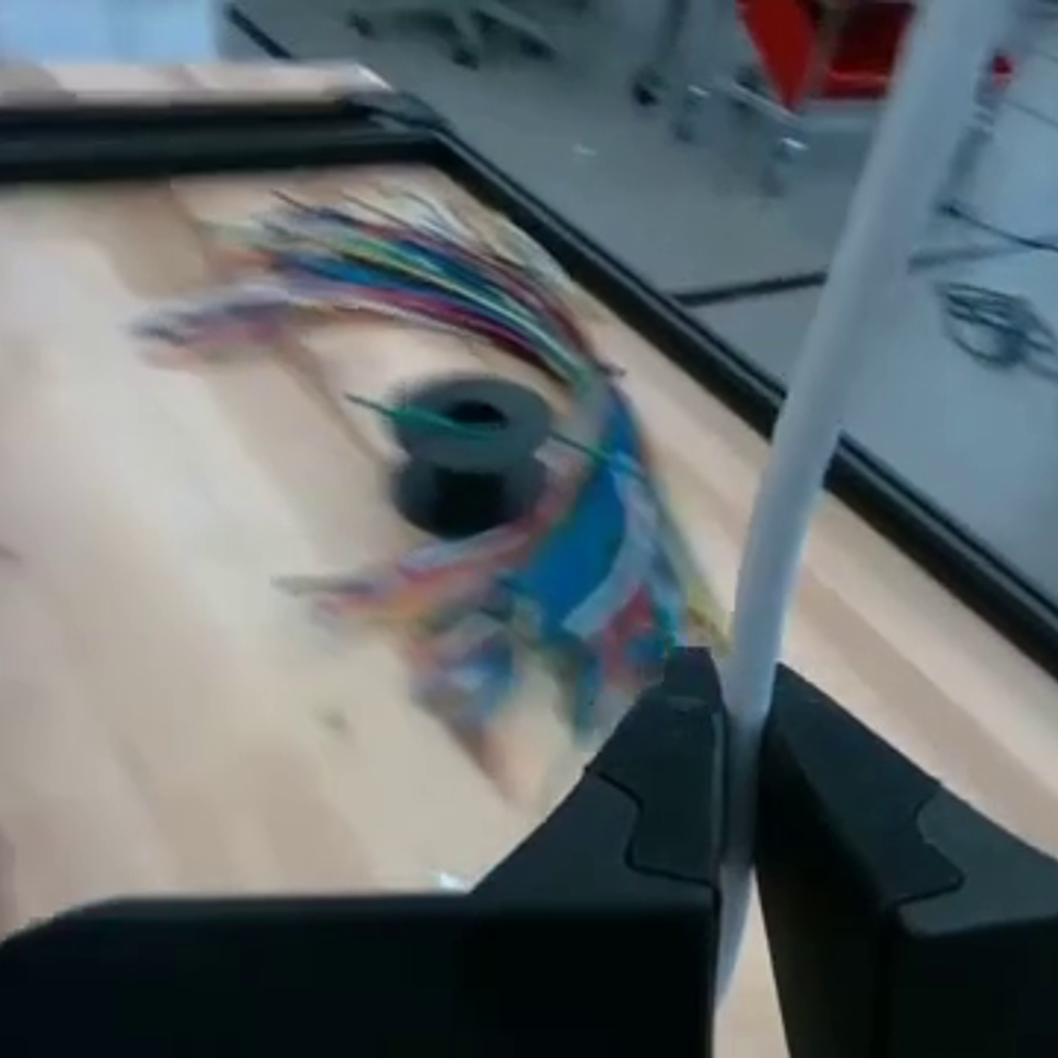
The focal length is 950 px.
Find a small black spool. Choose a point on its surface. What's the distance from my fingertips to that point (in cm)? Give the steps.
Where the fingertips would meet: pixel (738, 695), depth ≈ 10.9 cm
Small black spool: pixel (468, 483), depth ≈ 36.8 cm
Ahead = object depth - fingertip depth = 36.8 - 10.9 = 25.9 cm
Right of the fingertips ≈ -7.9 cm
Down from the fingertips ≈ -3.8 cm
Straight-line distance = sqrt(ahead^2 + right^2 + down^2) = sqrt(25.9^2 + (-7.9)^2 + (-3.8)^2) = 27.3 cm
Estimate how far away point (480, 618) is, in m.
0.332
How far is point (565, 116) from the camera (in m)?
3.050
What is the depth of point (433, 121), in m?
0.637
